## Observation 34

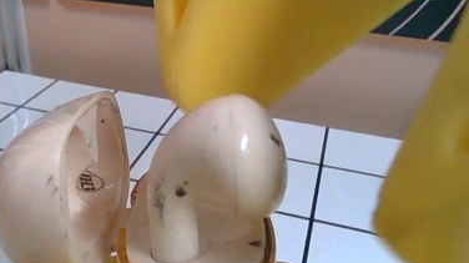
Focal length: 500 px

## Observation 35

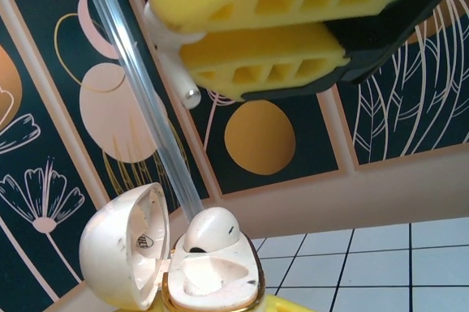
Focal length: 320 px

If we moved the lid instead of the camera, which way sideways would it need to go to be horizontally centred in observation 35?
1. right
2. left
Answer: 1
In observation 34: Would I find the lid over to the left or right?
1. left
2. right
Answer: 1
